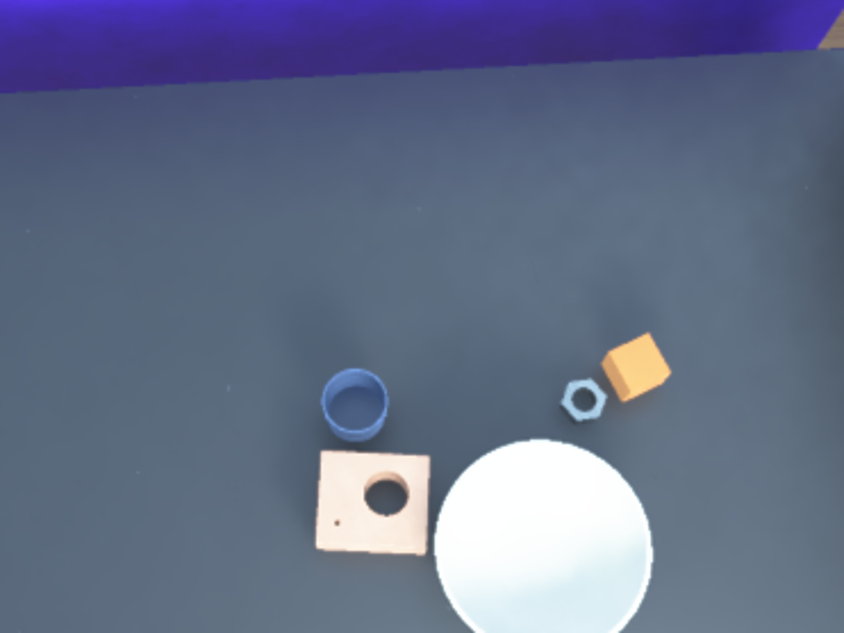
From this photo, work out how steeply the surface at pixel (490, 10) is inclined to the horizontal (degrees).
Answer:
about 90°
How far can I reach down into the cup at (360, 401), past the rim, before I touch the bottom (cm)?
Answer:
about 4cm
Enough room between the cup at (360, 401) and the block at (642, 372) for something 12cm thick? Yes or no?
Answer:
yes
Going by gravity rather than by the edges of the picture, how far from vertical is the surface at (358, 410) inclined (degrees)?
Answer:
about 90°
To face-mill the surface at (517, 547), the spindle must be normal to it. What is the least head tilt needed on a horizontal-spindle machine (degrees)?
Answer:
about 90°
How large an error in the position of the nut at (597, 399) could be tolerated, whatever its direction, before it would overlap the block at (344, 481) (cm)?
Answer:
about 12cm
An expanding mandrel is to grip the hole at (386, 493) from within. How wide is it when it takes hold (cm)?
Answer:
about 4cm
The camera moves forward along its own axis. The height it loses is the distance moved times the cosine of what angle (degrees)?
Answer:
about 17°
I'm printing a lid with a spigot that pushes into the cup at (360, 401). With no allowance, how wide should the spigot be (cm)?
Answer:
about 5cm
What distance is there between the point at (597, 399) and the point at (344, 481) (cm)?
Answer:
about 22cm
